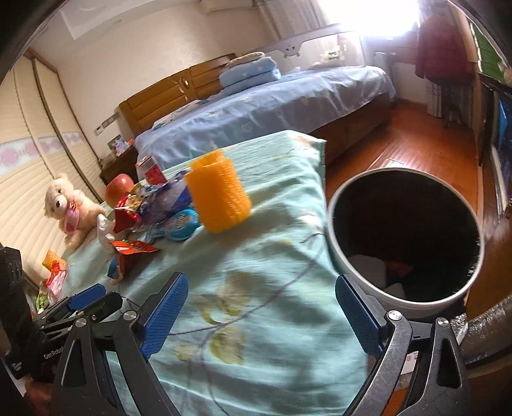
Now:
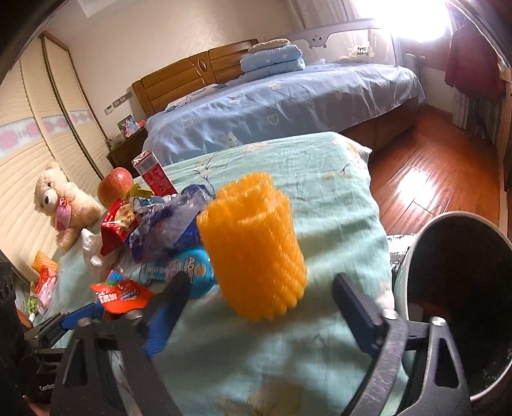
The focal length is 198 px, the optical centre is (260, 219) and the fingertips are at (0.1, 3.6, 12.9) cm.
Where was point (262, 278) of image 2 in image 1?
[218, 199]
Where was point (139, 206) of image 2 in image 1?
[145, 192]
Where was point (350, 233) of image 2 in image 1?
[285, 187]
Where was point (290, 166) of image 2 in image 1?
[251, 157]
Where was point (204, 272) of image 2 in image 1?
[190, 220]
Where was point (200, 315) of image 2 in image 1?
[187, 247]
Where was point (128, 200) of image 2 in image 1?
[135, 191]
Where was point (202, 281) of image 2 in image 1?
[189, 225]
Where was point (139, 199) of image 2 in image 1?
[144, 187]
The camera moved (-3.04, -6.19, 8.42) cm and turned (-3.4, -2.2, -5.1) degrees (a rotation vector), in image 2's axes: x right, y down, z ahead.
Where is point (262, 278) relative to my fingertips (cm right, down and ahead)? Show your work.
Same point in image 1: (218, 199)
Lens distortion: small
With the camera's turn undone = (218, 199) rotated by (3.4, 2.2, 5.1) degrees = (228, 184)
Disparity in y = 184 - 278 = -94 px
Pixels from centre = 184 - 219 = -35 px
Depth = (focal length × move down - pixels from centre × move ahead) / disparity = (198 × (-6.19) - (-35) × 8.42) / (-94) = (-1225.62 - (-294.7)) / (-94) = -930.92 / (-94) = 9.9 cm
Right of the camera = (x - centre x) × depth / focal length = (262 - 260) × 9.9 / 198 = 0.1 cm
Down from the camera = (y - centre y) × depth / focal length = (278 - 219) × 9.9 / 198 = 3.0 cm
Offset = (right, down, depth) - fingertips = (0.1, 3.0, 9.9) - (0.1, 3.6, 12.9) = (0.0, -0.6, -3.0) cm
Between the fingers? maybe
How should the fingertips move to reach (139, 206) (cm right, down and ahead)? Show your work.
Same point in image 1: (145, 192)
Lens distortion: too large to triangulate
Depth by eye ≈ 20.0 cm
Right of the camera ≈ -14.2 cm
Down from the camera ≈ -1.5 cm
Offset = (right, down, depth) - fingertips = (-14.2, -1.5, 20.0) - (0.1, 3.6, 12.9) = (-14.3, -5.1, 7.1) cm
Between the fingers? no
